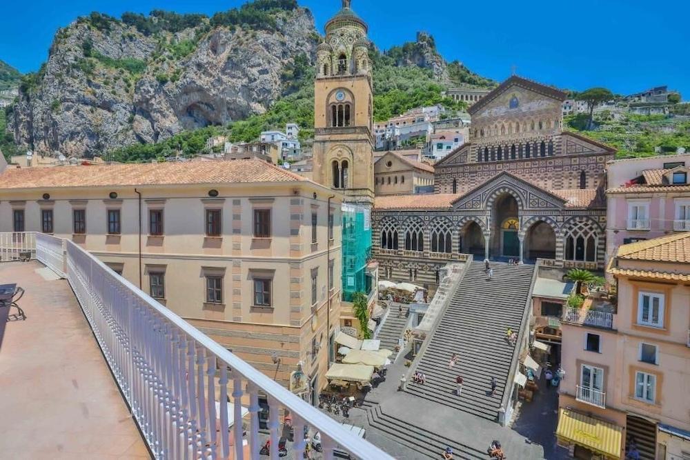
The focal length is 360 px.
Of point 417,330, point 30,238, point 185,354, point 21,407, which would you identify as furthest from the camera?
point 417,330

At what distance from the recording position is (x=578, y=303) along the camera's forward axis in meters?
17.9

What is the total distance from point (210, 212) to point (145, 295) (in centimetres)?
1375

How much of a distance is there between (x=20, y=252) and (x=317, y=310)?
38.6 feet

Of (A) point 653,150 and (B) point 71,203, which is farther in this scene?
(A) point 653,150

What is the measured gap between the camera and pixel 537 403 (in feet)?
61.6

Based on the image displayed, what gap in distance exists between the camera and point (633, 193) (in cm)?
2073

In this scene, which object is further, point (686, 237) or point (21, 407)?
point (686, 237)

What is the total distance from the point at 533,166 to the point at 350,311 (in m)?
21.3

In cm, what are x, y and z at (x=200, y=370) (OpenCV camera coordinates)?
(-113, 110, 282)

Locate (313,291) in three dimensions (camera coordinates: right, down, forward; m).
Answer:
(-1.54, 3.01, 17.72)

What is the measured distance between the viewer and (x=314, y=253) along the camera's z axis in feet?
58.2

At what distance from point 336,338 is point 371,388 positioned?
3.51 m

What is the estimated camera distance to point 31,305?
6988 mm

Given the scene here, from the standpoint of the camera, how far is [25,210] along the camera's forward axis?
1956cm

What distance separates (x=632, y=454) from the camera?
14734 millimetres

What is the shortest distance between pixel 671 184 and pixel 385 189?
25.9m

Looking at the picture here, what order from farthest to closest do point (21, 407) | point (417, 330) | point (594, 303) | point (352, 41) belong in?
point (352, 41) → point (417, 330) → point (594, 303) → point (21, 407)

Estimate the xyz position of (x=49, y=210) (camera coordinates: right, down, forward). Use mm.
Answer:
(-15625, -1057, 19125)

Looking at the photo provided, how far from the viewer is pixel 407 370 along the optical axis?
21375mm

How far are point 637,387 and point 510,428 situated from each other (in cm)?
535

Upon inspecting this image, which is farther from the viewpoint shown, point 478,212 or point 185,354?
point 478,212

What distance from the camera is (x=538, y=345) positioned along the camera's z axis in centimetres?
2233
